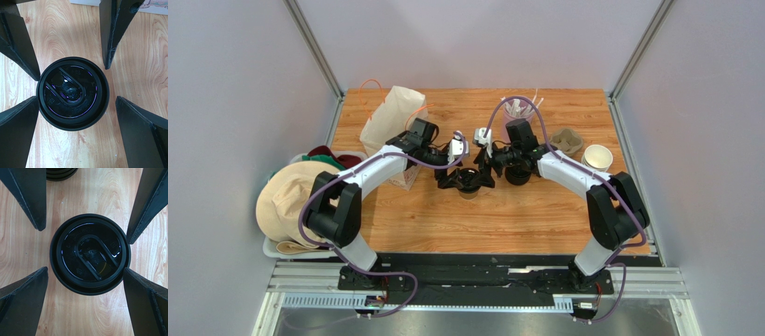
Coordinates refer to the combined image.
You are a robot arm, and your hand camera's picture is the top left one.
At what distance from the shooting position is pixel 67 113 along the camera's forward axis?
16.3 centimetres

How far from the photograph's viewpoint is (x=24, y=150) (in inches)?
4.28

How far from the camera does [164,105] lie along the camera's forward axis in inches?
10.21

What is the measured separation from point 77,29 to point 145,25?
5.20 inches

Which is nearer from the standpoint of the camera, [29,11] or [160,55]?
[160,55]

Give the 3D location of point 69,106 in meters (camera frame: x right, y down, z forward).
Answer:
(-0.016, 0.025, 0.164)

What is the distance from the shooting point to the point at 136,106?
11.5 centimetres

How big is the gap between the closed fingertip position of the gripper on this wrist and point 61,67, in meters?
0.046

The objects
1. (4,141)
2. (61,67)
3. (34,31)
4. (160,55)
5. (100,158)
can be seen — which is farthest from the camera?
(34,31)

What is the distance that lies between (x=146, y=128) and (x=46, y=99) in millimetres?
113

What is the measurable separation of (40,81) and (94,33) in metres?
0.176

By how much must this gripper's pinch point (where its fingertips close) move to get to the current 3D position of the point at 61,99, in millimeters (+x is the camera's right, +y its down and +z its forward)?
(-17, 0, 13)

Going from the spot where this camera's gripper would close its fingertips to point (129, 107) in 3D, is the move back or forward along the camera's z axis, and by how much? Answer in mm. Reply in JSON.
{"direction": "back", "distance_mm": 38}

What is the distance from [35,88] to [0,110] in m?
0.078

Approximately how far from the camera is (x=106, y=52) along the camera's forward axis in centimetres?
14.5

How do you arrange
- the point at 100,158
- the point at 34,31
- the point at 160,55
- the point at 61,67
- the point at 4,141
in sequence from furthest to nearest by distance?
1. the point at 34,31
2. the point at 160,55
3. the point at 100,158
4. the point at 61,67
5. the point at 4,141

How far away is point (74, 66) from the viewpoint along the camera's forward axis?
0.570 feet

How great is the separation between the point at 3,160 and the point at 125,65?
0.805 ft

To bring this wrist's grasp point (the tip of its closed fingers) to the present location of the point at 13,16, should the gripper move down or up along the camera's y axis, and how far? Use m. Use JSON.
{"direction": "up", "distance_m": 0.074}

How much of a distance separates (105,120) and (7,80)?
200 mm

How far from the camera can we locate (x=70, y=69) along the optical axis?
17.3 cm

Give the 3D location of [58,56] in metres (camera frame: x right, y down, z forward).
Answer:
(-0.051, -0.053, 0.292)

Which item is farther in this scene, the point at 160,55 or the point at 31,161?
the point at 160,55

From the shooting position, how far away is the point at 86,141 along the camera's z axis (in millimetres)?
255

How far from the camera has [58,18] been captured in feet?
1.022

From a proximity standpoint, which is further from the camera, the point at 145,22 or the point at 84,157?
the point at 145,22

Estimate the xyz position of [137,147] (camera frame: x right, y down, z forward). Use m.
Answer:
(0.034, 0.040, 0.097)
